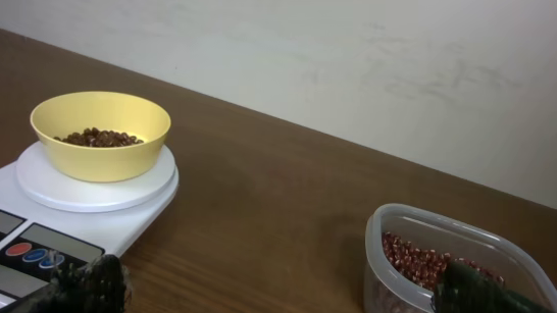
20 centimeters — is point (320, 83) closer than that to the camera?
No.
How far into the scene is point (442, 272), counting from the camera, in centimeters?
31.0 centimeters.
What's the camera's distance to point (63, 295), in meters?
0.071 meters.
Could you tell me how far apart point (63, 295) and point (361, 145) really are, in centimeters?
59.1 centimeters.
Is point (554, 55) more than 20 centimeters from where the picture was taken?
Yes.
